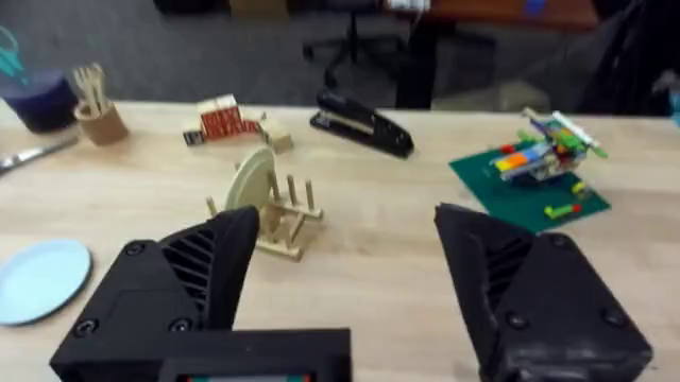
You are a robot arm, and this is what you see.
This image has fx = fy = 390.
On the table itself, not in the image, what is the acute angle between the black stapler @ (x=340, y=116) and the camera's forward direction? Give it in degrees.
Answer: 57 deg
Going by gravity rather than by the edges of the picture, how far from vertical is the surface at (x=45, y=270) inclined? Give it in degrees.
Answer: 89 deg
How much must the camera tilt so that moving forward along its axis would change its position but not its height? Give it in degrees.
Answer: 47 deg
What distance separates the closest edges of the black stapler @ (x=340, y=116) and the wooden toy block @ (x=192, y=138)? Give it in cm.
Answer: 17.7 centimeters
